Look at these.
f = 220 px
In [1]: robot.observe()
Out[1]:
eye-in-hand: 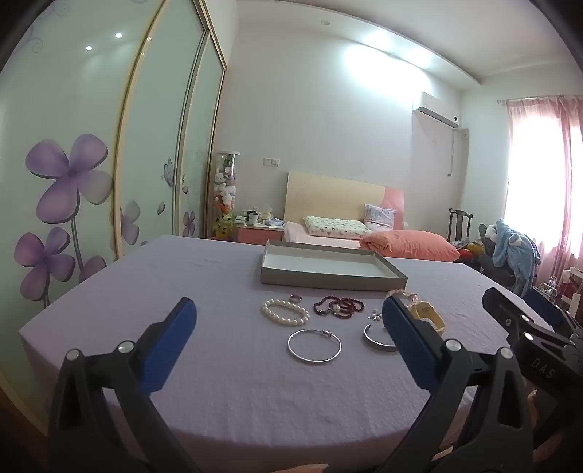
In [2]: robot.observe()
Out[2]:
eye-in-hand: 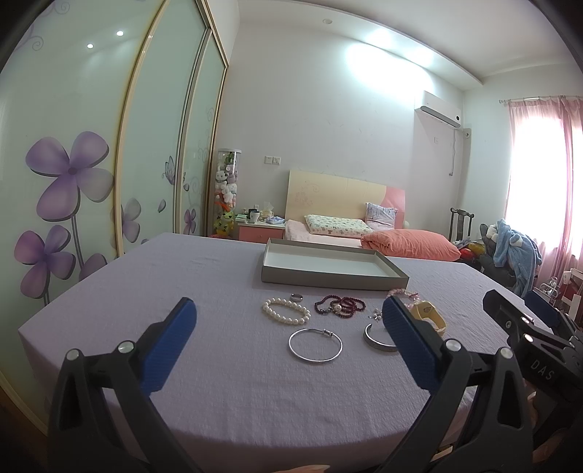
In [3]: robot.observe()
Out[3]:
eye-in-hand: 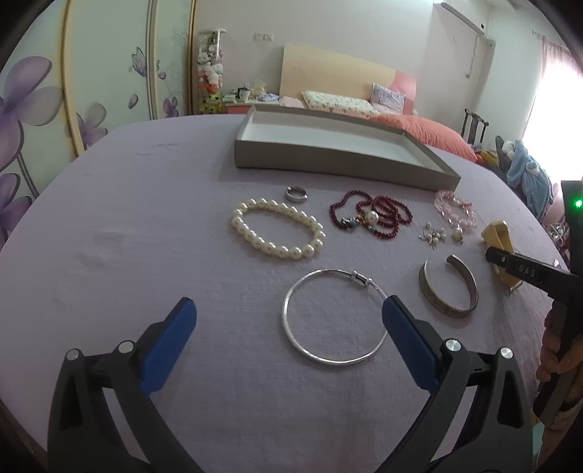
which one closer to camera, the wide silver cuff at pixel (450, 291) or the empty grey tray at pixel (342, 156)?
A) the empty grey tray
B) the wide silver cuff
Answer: B
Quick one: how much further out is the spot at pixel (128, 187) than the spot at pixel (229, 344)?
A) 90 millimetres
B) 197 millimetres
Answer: A
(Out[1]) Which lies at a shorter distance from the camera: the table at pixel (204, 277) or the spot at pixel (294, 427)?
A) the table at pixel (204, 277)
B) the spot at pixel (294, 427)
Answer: B
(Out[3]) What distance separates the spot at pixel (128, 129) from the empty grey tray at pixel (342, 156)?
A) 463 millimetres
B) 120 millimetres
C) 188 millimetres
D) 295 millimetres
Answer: A
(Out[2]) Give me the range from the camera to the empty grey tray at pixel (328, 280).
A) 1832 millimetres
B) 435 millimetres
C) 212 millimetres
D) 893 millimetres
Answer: B
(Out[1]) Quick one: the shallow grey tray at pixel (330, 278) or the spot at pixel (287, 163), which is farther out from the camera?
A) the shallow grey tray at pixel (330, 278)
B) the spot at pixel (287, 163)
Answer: B
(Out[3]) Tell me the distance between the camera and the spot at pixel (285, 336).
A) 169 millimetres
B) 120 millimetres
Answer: B
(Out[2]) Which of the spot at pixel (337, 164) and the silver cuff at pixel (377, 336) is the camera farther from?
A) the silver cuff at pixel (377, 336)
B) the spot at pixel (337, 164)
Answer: B
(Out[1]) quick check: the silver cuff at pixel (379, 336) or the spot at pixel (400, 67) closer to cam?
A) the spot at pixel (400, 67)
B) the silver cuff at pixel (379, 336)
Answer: B
